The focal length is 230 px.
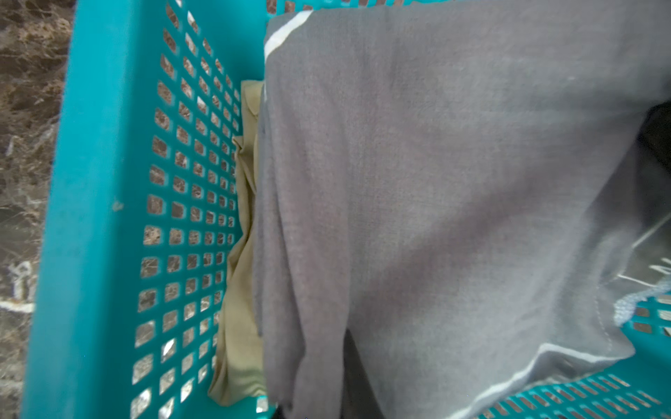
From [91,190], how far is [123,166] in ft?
0.034

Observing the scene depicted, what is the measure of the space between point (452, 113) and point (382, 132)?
0.096 ft

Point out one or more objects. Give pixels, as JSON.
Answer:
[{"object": "olive cloth", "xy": [241, 290]}]

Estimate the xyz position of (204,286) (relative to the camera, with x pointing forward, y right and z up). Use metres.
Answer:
(0.120, -0.064, -0.038)

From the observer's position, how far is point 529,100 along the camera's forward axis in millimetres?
95

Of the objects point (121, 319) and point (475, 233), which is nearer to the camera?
point (121, 319)

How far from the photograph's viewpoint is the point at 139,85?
7.9 cm

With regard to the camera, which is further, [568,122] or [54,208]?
[568,122]

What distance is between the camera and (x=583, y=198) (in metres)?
0.094

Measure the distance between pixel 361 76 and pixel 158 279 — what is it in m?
0.111

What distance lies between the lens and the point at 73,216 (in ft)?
0.217

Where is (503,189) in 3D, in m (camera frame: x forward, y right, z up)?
(0.096, 0.071, 0.007)

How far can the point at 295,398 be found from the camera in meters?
0.062

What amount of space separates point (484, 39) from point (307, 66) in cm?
7.2

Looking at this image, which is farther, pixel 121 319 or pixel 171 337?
pixel 171 337

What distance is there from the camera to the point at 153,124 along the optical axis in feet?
0.277

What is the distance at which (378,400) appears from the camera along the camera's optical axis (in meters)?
0.099

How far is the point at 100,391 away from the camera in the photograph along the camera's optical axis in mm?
64
